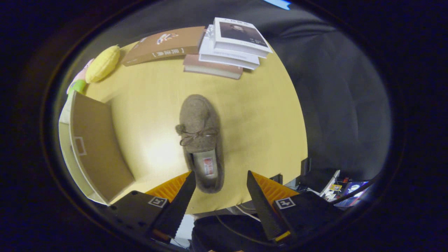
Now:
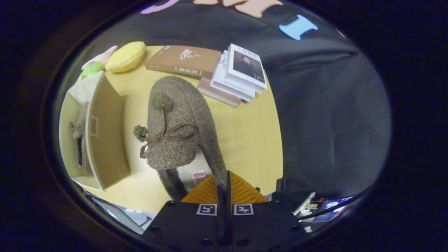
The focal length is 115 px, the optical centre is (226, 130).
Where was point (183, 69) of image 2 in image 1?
[162, 53]
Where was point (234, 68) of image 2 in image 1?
[223, 36]
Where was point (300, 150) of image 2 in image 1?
[321, 122]
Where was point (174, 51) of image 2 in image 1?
[150, 40]
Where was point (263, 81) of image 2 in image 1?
[265, 45]
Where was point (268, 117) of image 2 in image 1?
[282, 86]
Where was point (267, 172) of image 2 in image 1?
[290, 154]
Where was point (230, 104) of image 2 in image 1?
[230, 76]
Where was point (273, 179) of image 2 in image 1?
[297, 161]
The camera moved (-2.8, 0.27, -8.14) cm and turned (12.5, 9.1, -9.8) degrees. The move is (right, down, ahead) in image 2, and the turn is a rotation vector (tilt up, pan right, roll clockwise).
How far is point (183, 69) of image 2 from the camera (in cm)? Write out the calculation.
Match in image 1: (162, 53)
Lens distortion: too large to triangulate
Depth ≈ 31.8 cm
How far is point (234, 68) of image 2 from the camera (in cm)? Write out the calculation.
Match in image 1: (223, 36)
Lens distortion: too large to triangulate
Depth ≈ 33.3 cm
